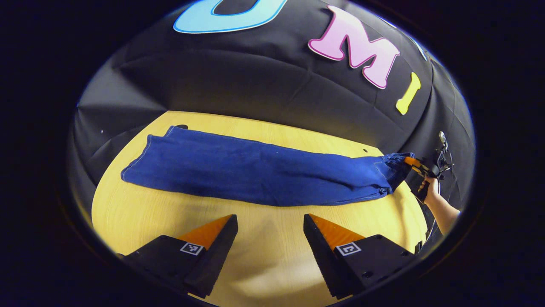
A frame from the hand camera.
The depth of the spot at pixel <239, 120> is 18.3 in.
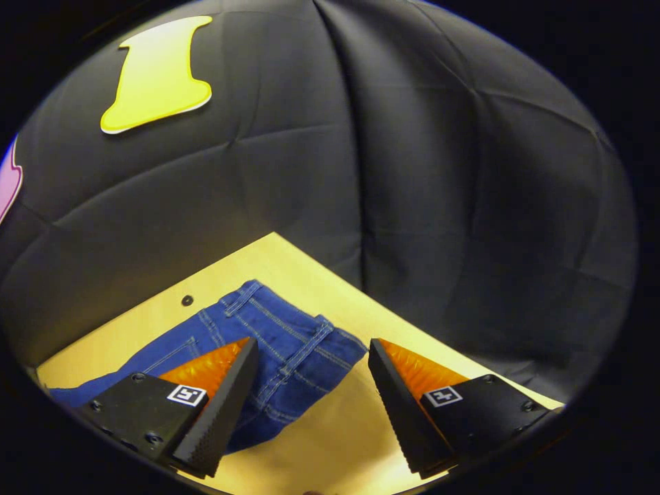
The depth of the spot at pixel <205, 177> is 10.6 in.
